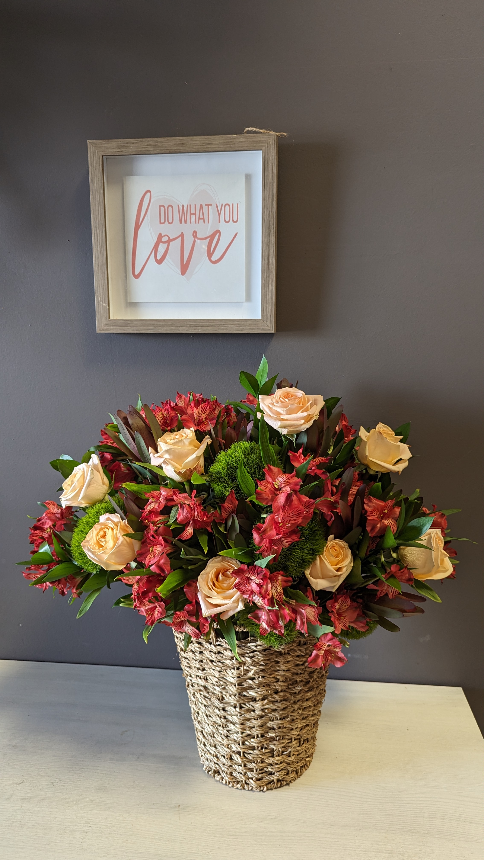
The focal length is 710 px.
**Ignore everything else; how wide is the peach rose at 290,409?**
7 cm

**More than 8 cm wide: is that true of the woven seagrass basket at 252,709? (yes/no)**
yes

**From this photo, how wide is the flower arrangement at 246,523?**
46 cm

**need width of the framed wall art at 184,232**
28 cm

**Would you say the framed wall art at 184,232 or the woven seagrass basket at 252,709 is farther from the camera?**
the framed wall art

